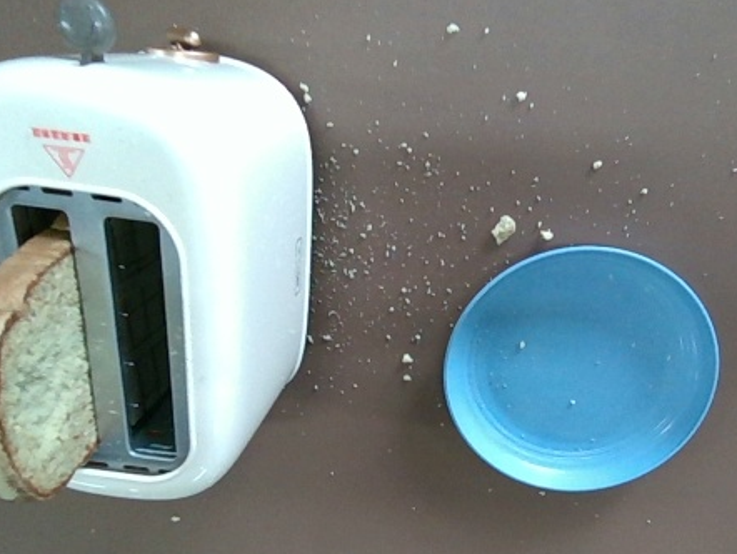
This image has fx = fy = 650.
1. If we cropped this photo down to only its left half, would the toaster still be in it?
Yes
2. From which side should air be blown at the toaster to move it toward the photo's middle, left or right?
Left
